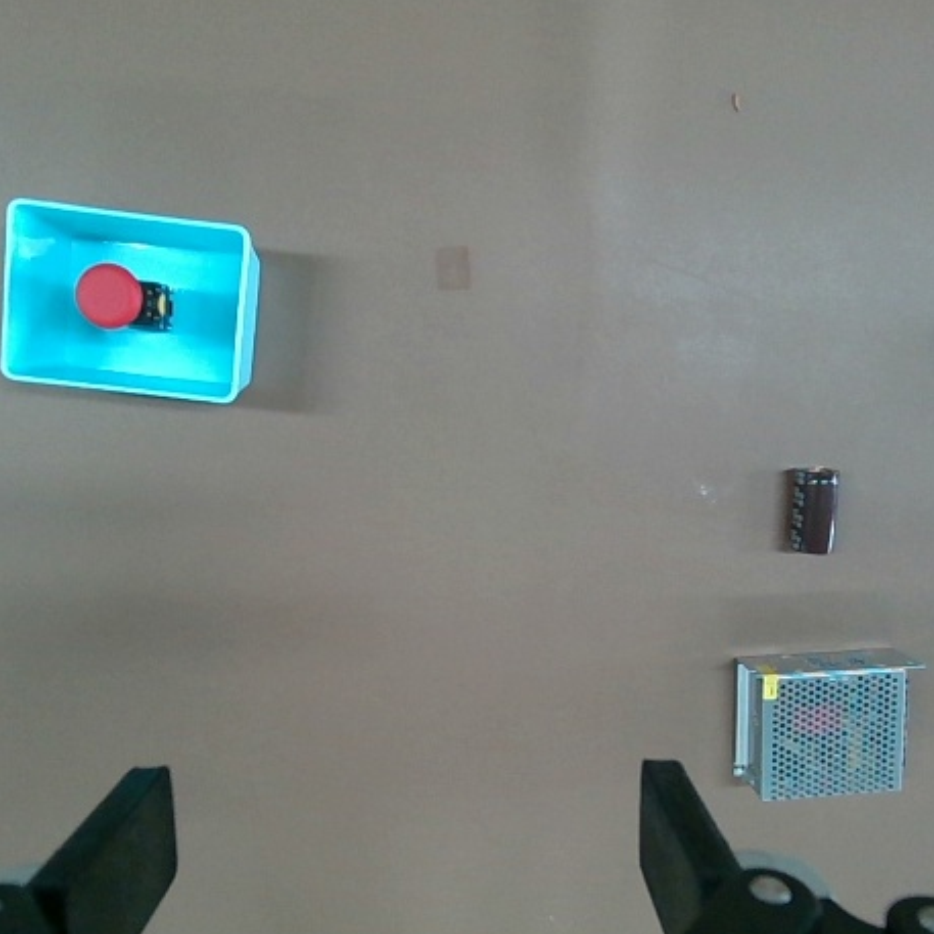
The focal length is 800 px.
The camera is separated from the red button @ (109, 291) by 47 cm.
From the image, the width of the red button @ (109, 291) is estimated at 4 cm.
